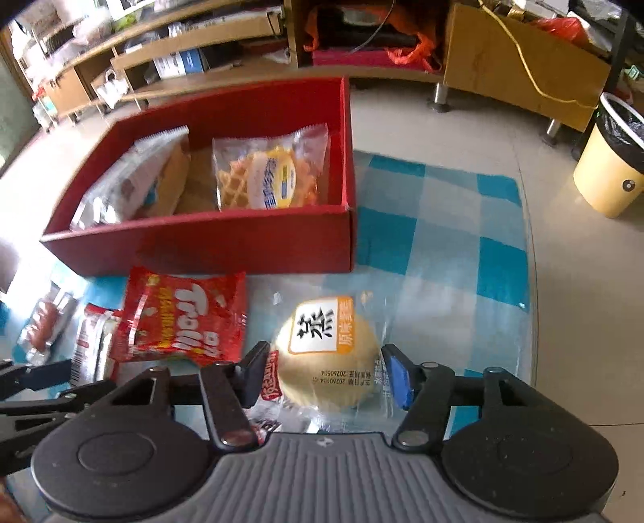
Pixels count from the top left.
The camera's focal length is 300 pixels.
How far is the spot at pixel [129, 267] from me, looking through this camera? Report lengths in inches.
Roughly 8.6in.

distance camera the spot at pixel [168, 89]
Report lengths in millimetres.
The depth is 761mm.

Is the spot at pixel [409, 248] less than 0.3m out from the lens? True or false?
true

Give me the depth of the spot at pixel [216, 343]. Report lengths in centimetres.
It's roughly 18.9cm from the lens.

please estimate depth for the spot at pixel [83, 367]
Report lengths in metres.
Depth: 0.173m.

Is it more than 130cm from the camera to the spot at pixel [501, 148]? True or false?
false

